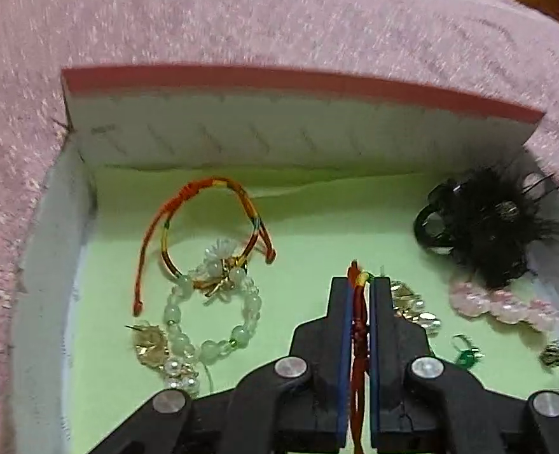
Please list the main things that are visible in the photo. Box, cord bracelets, beaded jewellery, black feathery item, gripper
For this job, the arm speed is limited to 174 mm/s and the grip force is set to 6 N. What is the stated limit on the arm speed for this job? 174 mm/s
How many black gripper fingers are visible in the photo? There are two black gripper fingers visible.
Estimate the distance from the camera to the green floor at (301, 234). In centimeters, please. 21.4 centimetres
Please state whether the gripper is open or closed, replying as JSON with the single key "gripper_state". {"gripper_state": "closed"}
